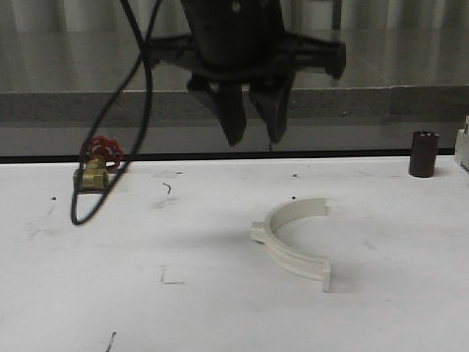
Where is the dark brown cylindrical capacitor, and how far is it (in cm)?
(425, 144), 57.6 cm
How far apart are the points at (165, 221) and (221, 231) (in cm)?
6.2
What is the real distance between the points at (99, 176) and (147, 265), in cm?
18.1
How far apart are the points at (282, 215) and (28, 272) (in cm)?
23.8
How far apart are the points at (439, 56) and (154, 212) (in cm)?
100.2
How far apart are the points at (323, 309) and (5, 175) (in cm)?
47.2
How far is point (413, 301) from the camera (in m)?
0.380
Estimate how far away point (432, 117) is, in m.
0.635
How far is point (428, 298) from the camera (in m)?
0.383
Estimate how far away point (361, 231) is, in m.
0.479
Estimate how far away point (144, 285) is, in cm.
40.2
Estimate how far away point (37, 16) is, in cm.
121.2
